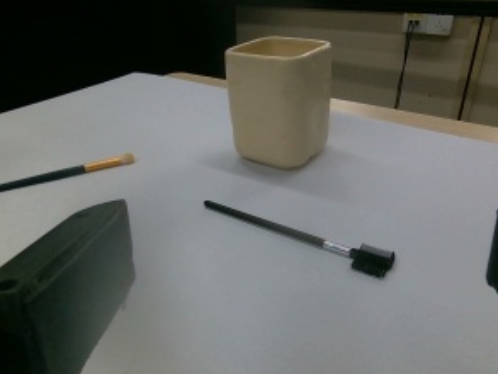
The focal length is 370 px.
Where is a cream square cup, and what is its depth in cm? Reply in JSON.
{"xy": [277, 65], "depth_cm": 30.7}
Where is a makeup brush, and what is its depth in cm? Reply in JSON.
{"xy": [124, 158], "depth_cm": 39.1}
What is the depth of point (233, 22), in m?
1.412
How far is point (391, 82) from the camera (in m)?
1.496
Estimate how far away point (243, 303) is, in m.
0.229
